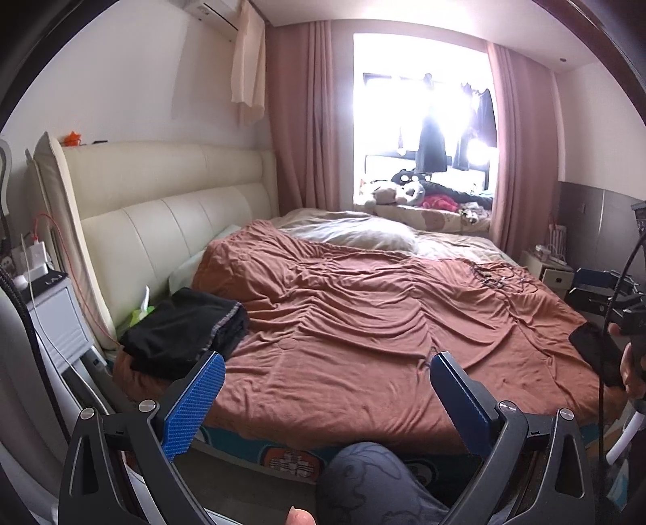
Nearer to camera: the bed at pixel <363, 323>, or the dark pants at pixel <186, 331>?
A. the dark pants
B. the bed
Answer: A
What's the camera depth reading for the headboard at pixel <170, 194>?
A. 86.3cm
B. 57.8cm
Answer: A
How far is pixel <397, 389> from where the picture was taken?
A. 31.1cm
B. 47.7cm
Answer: B
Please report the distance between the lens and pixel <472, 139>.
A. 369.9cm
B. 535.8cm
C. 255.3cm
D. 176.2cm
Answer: D
